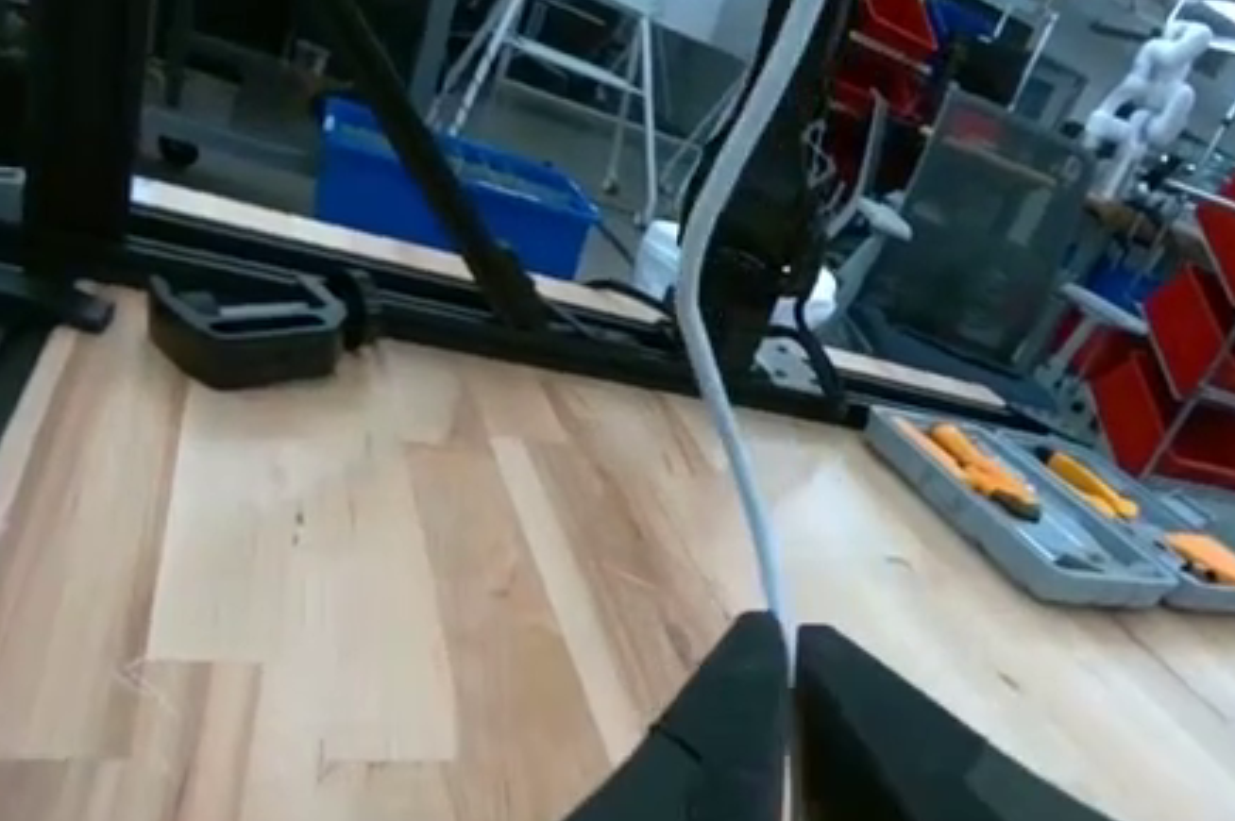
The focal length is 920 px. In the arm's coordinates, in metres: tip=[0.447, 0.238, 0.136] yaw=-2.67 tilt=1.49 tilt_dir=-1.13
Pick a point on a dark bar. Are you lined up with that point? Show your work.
Dark bar: pixel (86, 60)
Going straight down, the gripper lands: below the picture
Gap right in the picture: about -0.283 m
Gap up in the picture: about 0.339 m
Picture right, in the arm's axes = (cos(yaw), sin(yaw)) = (cos(-2.67), sin(-2.67)) = (-0.891, -0.454)
Picture up, in the arm's axes = (-sin(yaw), cos(yaw)) = (0.454, -0.891)
Move = gap right * picture right + gap up * picture up = -0.283 * (-0.891, -0.454) + 0.339 * (0.454, -0.891) = (0.406, -0.174) m
Goal = tip + move = (0.447, 0.238) + (0.406, -0.174) = (0.853, 0.064) m
Length of the move = sqrt(0.406^2 + (-0.174)^2) = 0.442 m
Lined up (within 0.02 m)? 0.442 >= 0.02, so no
